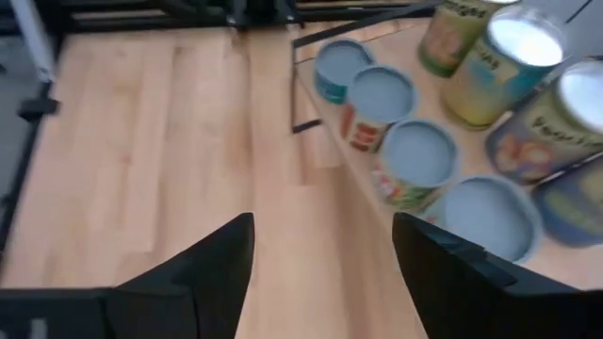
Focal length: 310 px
The vertical direction in the image that takes the gripper away from the tomato can at column 382, row 90 is down.
Relative to the tomato can at column 382, row 90, the gripper is on the left.
The gripper lines up with the short blue-grey-topped can at column 344, row 56 by moving to the right.
